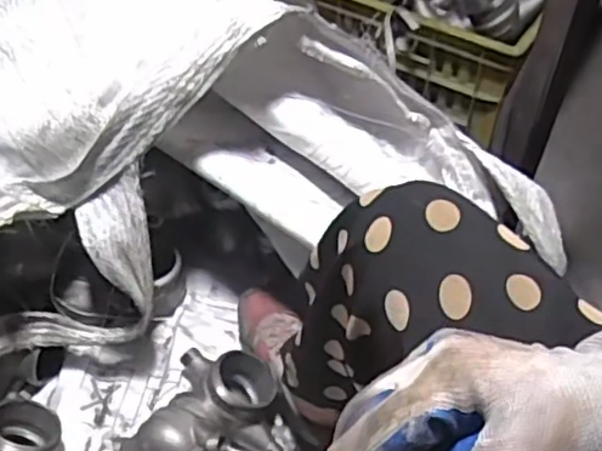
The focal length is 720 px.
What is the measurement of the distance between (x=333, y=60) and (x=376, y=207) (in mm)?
319

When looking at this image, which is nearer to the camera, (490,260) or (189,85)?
(490,260)

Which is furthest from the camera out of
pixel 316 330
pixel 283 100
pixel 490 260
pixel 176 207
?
pixel 176 207

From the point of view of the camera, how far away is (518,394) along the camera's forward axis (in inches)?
10.35

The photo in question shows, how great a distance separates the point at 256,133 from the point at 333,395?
339mm

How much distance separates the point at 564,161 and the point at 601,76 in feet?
0.603

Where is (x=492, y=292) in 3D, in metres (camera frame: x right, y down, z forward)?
(0.122, 0.043, 0.454)

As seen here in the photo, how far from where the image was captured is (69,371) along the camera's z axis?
88.3 cm

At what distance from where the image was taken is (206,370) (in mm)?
857

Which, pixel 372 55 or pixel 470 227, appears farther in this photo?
pixel 372 55

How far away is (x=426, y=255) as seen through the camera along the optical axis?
18.63 inches

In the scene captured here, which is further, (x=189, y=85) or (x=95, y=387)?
(x=95, y=387)

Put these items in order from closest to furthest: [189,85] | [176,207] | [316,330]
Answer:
[316,330], [189,85], [176,207]

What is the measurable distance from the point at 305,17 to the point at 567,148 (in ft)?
2.851

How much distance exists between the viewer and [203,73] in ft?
2.416

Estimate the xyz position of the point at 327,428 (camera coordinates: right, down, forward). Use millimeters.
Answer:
(29, 225, 787)

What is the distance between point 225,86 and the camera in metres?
0.822

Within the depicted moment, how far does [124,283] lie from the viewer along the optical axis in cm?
81.0

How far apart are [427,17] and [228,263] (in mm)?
478

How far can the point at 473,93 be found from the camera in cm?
113.2

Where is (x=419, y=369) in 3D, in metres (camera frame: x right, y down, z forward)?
(0.047, 0.057, 0.280)

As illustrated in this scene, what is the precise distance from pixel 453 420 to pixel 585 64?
137.9 centimetres

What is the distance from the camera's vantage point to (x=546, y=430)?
258mm
